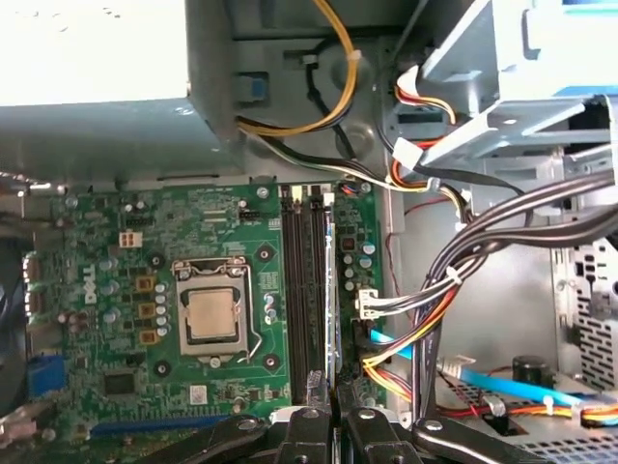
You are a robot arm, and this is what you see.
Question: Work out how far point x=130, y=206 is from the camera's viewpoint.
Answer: About 10.1 inches

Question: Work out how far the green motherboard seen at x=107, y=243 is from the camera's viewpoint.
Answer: About 10.4 inches

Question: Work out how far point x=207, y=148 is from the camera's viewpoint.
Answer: About 7.8 inches

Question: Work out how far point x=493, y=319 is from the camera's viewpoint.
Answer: About 11.8 inches

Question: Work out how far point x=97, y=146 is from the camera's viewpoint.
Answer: About 7.2 inches

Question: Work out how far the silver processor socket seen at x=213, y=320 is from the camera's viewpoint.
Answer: About 10.3 inches

